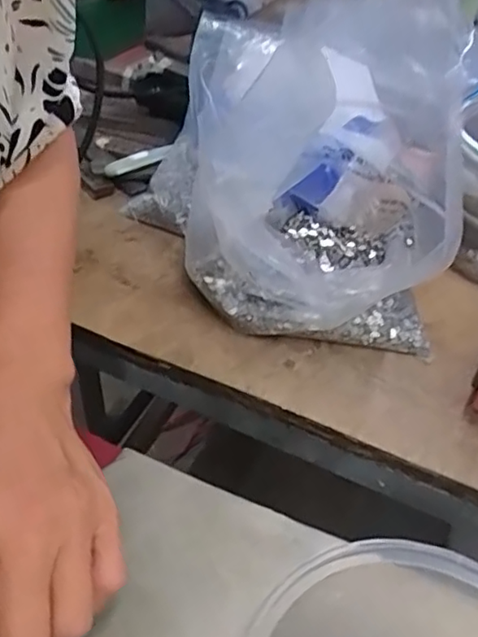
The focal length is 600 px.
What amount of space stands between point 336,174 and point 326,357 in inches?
5.25

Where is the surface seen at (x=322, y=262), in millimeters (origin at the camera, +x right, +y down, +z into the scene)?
(58, -39, 418)

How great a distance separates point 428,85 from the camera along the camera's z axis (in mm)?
441

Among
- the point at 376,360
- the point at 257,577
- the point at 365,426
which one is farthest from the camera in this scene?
the point at 376,360

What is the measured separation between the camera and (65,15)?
265 mm

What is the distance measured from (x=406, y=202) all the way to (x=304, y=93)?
10.6cm

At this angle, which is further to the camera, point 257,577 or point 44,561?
point 257,577

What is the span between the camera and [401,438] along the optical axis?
0.35 metres

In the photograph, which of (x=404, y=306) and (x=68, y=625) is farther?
(x=404, y=306)

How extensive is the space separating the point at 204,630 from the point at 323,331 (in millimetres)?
185

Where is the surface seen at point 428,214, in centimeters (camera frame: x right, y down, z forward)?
(12.3, -6.7, 38.6)

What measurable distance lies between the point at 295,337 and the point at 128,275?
0.12 metres

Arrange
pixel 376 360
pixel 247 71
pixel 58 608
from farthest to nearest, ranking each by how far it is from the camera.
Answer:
pixel 247 71 → pixel 376 360 → pixel 58 608

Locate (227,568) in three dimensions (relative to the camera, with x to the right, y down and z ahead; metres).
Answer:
(-0.006, 0.127, 0.308)

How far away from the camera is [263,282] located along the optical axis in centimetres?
37.4

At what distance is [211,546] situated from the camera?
318mm

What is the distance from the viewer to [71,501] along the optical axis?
0.777 ft

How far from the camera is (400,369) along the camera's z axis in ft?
1.28

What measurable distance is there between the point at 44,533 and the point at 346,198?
31.4 cm

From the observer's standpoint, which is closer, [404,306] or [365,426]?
[365,426]

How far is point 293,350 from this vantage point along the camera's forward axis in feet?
1.27

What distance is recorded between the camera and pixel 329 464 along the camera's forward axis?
400 millimetres

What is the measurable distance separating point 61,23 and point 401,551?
0.897ft
